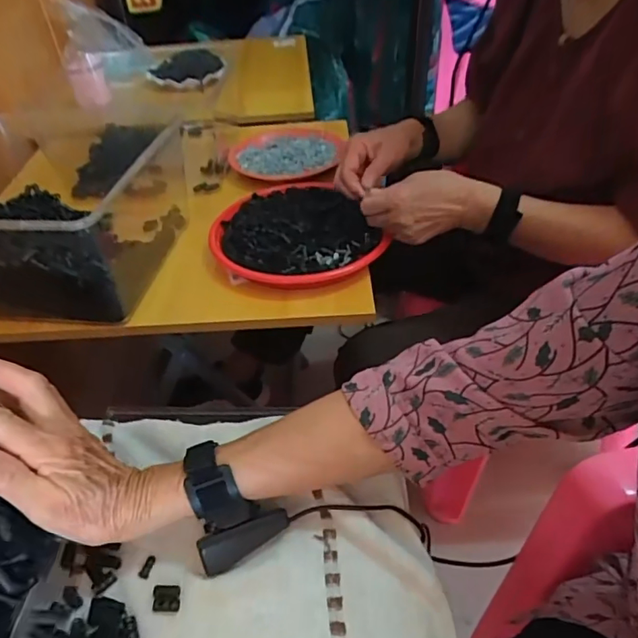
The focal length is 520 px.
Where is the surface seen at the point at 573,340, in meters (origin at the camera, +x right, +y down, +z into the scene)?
(0.134, 0.012, 0.276)

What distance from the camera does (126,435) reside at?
0.468m

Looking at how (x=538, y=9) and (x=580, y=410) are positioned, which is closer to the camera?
(x=580, y=410)

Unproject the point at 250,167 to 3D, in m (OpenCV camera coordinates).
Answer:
(-0.111, -0.239, 0.864)

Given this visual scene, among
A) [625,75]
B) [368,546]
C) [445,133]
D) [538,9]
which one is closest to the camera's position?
[368,546]

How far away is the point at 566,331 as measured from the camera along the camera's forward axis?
0.916 ft

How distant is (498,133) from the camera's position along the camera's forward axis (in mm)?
808

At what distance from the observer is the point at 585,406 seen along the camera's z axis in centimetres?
29.6

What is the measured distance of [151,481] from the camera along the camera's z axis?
1.194ft

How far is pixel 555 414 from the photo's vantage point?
12.17 inches

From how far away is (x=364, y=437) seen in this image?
35.6 centimetres

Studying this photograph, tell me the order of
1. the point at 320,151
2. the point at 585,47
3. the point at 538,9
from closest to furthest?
the point at 585,47
the point at 538,9
the point at 320,151

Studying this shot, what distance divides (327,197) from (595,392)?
0.534 meters

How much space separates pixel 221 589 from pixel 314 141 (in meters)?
0.772

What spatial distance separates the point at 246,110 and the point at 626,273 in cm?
150.3

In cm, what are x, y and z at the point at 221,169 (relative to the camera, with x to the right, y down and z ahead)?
(-16.2, -24.3, 88.9)

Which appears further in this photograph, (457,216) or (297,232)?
(297,232)

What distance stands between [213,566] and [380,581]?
125mm

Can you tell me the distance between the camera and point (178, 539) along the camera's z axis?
15.78 inches

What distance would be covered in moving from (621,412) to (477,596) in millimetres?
635

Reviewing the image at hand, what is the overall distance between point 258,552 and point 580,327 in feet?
0.894

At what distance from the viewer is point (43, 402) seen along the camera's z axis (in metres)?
0.358

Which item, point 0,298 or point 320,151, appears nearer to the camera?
point 0,298
